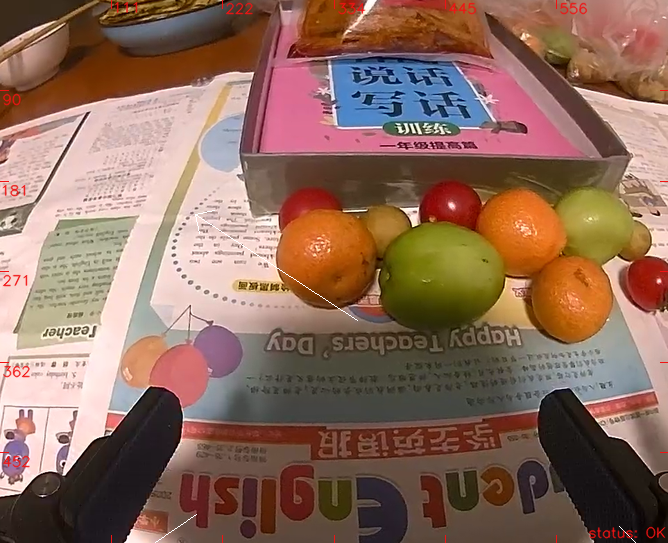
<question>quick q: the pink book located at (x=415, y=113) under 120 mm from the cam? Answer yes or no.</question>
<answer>No</answer>
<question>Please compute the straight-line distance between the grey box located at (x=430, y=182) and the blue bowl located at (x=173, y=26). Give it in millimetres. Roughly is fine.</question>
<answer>330 mm</answer>
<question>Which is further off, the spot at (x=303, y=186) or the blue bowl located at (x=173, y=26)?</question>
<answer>The blue bowl located at (x=173, y=26)</answer>
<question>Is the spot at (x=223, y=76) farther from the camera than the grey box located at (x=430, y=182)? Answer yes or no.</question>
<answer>Yes</answer>
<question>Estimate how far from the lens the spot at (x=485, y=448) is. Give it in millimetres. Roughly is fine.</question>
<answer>146 mm</answer>
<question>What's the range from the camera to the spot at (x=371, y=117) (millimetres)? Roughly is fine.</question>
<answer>277 mm</answer>
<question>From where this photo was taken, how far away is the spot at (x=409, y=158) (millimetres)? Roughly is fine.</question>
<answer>199 mm</answer>
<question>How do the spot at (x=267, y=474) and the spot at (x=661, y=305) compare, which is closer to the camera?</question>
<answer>The spot at (x=267, y=474)</answer>
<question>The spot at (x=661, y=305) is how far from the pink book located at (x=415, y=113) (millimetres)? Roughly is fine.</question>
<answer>201 mm</answer>
